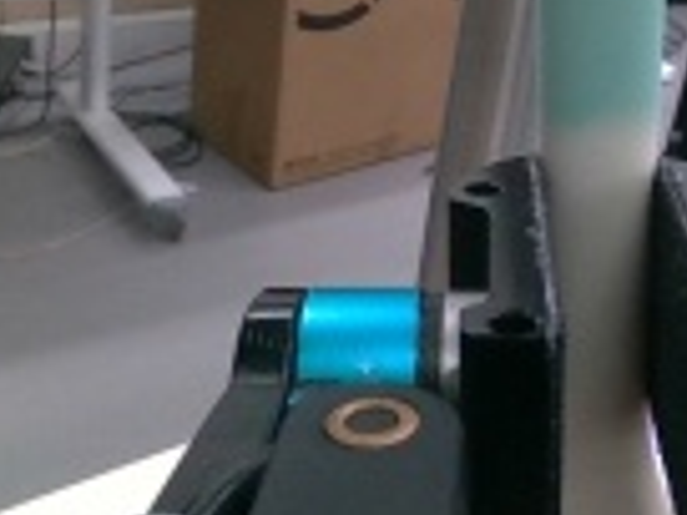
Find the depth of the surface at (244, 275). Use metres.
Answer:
About 1.820 m from the camera.
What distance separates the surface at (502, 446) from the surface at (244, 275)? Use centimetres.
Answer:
The distance is about 175.1 cm.
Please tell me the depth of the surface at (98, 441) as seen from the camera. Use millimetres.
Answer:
Maybe 1441 mm.
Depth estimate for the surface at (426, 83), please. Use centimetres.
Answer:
The camera is 220.5 cm from the surface at (426, 83).
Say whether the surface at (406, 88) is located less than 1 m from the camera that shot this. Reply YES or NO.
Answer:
NO
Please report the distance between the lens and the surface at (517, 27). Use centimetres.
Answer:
Looks like 17.6 cm.
